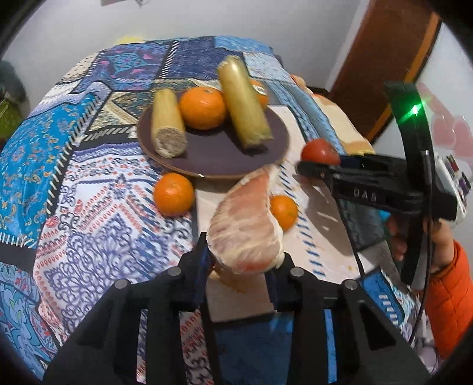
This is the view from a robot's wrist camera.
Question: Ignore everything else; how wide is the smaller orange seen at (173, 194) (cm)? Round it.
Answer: That'd be about 3cm.

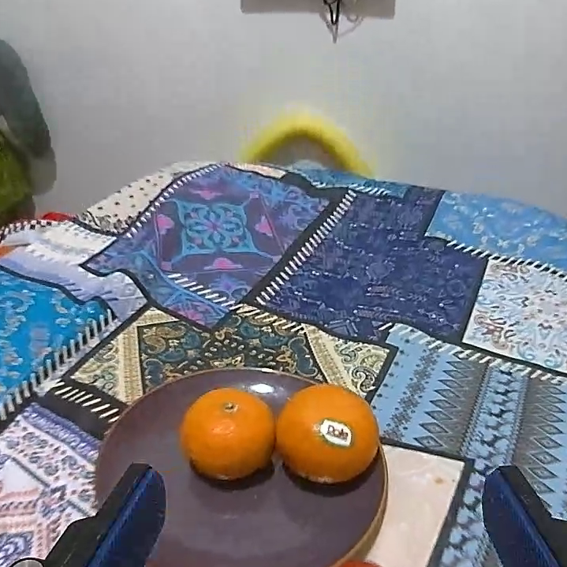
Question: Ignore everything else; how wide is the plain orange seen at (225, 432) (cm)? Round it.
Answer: That'd be about 6cm.

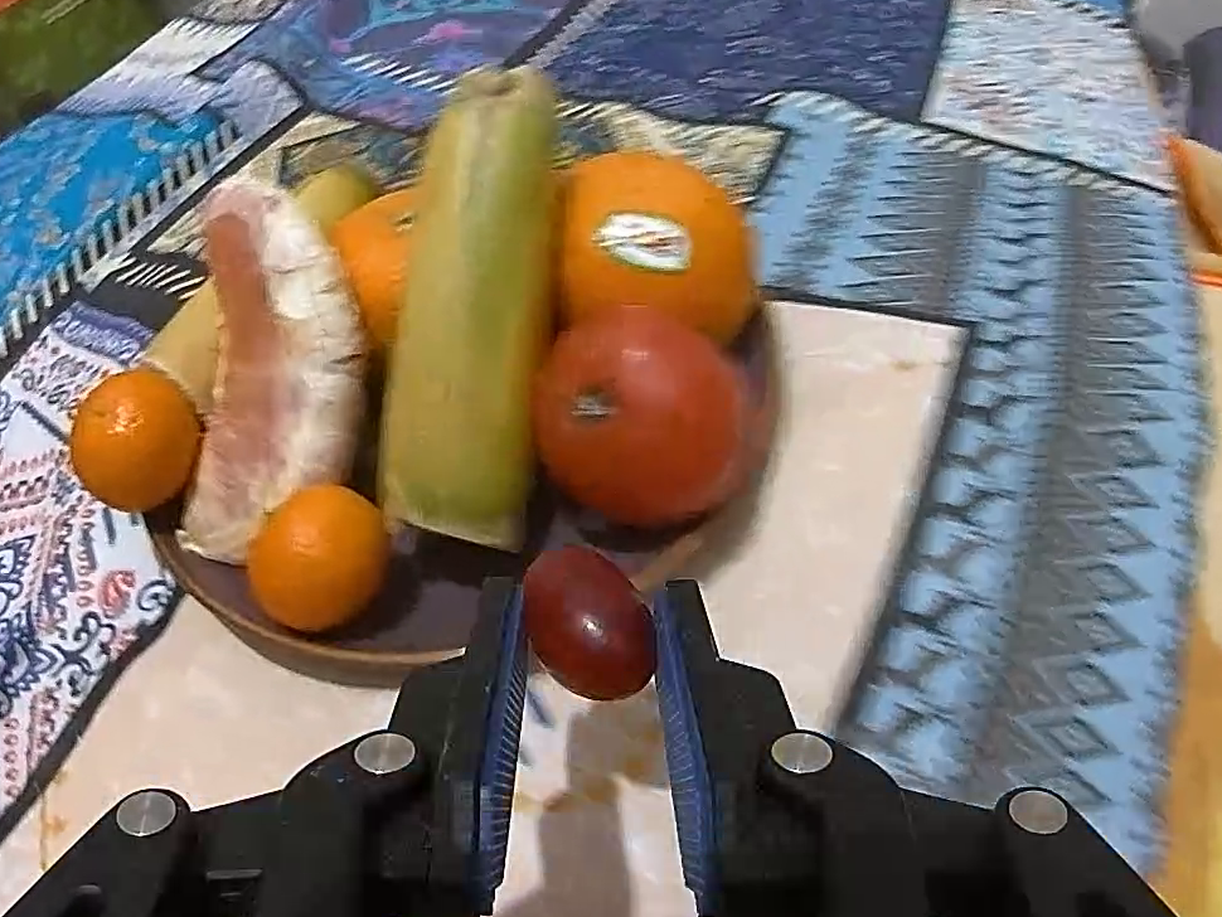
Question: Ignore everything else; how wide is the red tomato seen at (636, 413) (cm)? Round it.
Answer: That'd be about 5cm.

